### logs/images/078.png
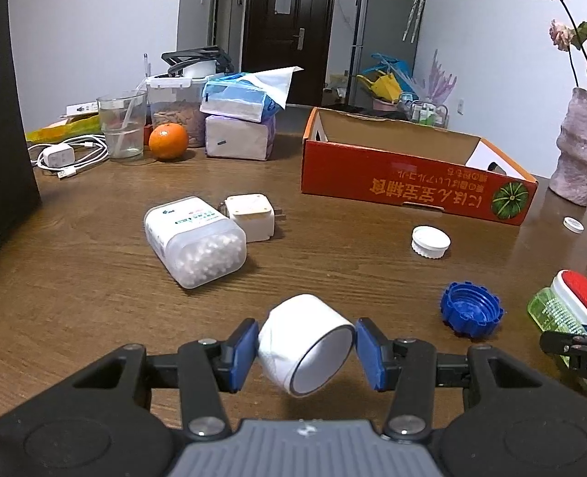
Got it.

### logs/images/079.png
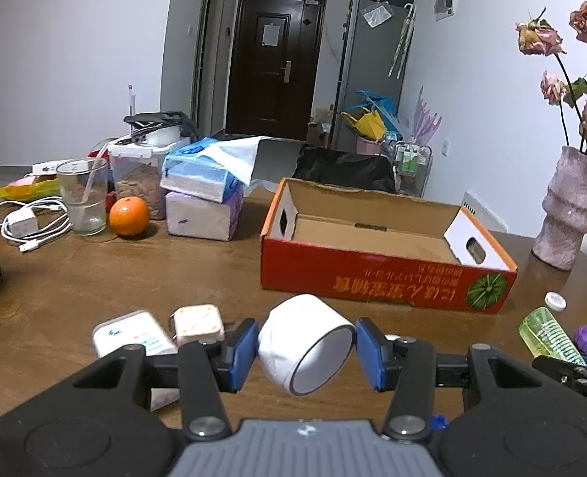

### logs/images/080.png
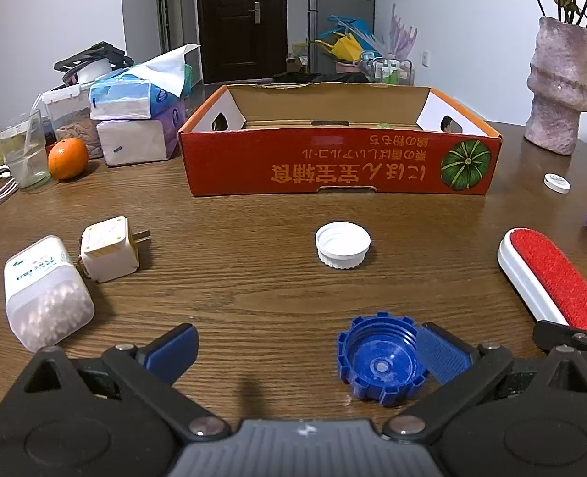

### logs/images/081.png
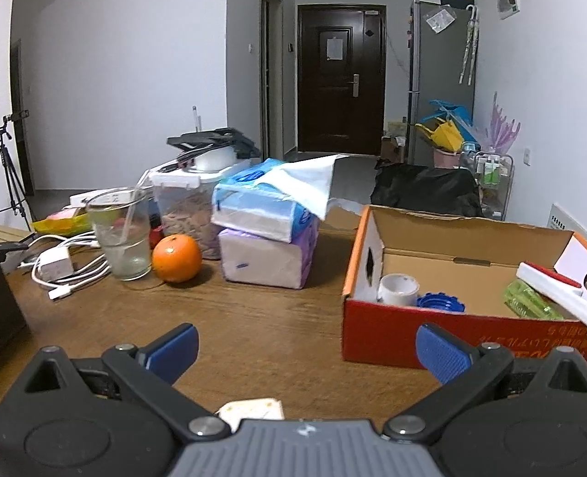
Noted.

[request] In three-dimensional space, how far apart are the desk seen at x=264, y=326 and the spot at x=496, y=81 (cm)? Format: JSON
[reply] {"result_cm": 241.1}
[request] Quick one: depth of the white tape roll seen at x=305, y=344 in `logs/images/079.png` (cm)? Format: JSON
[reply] {"result_cm": 13.0}
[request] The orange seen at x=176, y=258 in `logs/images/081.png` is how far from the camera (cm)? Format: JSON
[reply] {"result_cm": 39.5}
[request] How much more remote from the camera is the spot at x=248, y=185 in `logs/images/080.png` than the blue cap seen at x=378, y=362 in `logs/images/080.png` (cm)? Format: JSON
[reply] {"result_cm": 15.4}
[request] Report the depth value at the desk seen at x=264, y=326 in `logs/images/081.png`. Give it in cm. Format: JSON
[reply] {"result_cm": 34.2}
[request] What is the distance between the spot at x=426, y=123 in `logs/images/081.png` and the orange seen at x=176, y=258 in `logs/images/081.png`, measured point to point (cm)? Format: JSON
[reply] {"result_cm": 252.6}
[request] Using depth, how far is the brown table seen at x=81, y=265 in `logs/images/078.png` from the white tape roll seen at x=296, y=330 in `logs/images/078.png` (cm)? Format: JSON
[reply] {"result_cm": 24.7}
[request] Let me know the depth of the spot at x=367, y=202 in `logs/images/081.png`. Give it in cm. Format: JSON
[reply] {"result_cm": 285.0}
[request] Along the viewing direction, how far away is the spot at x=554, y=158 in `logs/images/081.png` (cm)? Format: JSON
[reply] {"result_cm": 117.9}
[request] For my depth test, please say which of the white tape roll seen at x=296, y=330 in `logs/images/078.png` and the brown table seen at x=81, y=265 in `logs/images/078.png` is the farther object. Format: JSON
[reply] {"result": "brown table"}
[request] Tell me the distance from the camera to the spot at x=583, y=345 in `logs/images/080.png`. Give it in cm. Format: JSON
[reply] {"result_cm": 12.0}
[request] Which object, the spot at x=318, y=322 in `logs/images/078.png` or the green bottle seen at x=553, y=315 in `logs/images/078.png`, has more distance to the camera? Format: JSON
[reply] {"result": "green bottle seen at x=553, y=315 in `logs/images/078.png`"}
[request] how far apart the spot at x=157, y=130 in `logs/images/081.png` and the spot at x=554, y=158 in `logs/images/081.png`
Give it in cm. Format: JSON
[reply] {"result_cm": 281.4}
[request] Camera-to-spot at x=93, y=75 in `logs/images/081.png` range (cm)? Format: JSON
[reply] {"result_cm": 254.1}
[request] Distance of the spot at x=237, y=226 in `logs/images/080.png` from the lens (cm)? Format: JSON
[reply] {"result_cm": 30.2}
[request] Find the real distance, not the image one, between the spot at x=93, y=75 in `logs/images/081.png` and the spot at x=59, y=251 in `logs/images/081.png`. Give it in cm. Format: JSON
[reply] {"result_cm": 302.9}
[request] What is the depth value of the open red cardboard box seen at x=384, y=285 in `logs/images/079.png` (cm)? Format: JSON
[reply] {"result_cm": 38.9}
